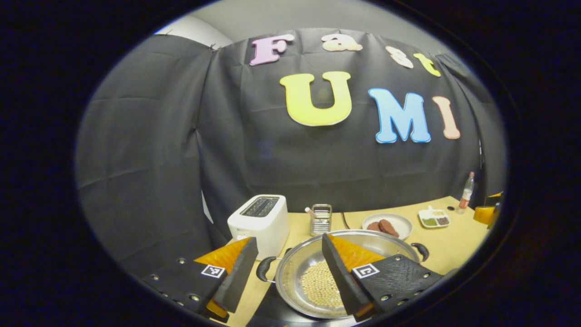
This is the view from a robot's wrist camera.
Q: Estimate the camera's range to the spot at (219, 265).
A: 7.5 cm
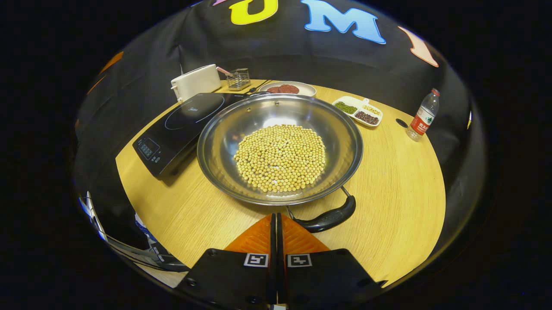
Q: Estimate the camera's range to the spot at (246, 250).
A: 7.6 cm
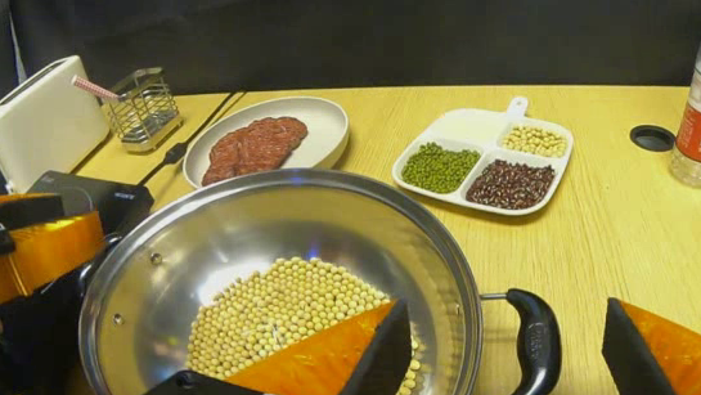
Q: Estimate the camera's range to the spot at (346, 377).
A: 10.8 cm
